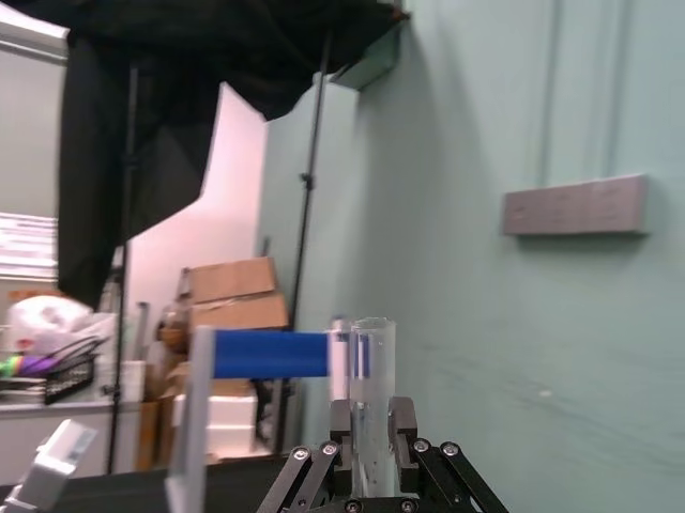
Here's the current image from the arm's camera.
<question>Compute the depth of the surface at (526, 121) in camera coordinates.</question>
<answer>0.870 m.</answer>
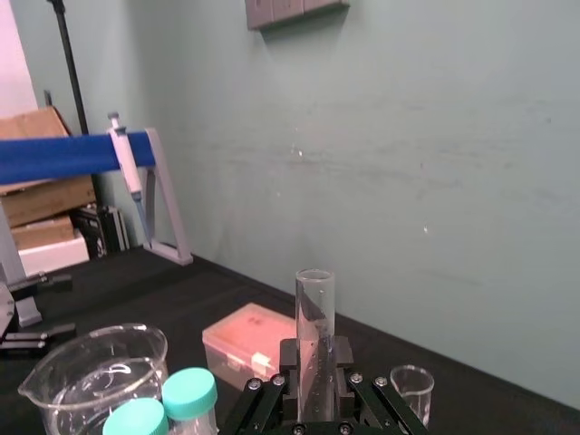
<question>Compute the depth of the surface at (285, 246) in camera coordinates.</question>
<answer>1.004 m.</answer>
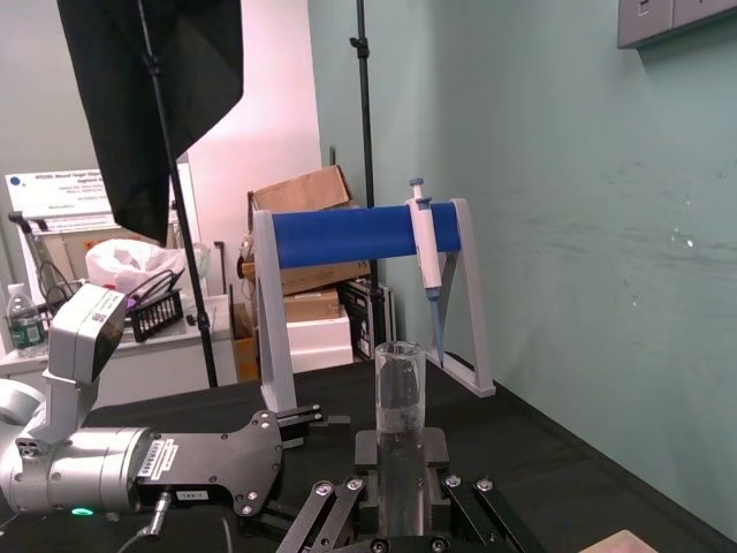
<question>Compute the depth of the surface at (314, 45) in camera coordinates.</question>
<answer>2.489 m.</answer>
